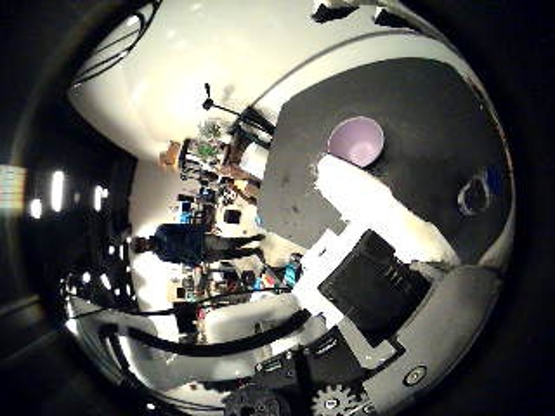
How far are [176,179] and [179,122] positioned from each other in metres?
4.450

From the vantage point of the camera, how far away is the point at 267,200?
2.389 ft

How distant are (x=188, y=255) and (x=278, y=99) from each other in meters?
1.665

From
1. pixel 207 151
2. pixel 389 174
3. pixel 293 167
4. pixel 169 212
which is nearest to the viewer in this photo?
pixel 389 174

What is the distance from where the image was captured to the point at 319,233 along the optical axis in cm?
44.5

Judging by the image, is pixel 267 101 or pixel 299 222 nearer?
pixel 299 222

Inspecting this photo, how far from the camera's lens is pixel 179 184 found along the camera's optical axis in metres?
4.784

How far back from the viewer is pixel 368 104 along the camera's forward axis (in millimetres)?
354

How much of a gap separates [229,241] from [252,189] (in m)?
0.899

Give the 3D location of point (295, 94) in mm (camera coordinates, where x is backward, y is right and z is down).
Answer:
(-752, 144, -780)

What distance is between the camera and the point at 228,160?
1381mm

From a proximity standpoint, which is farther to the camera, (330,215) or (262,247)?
(262,247)

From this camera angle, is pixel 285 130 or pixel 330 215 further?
pixel 285 130

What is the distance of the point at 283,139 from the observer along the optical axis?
73.7 cm

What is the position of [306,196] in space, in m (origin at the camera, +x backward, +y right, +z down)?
(-0.529, 0.125, -0.036)

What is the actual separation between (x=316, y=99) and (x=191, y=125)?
1.574 metres

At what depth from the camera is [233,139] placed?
53.91 inches

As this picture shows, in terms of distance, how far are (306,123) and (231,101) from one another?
2.569 ft

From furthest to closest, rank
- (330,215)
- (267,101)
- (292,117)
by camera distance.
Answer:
1. (267,101)
2. (292,117)
3. (330,215)

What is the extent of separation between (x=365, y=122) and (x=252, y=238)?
76.04 inches

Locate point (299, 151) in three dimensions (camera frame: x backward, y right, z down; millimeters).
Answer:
(-615, 117, -263)

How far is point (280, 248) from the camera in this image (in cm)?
180.3

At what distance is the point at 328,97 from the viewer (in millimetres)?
518
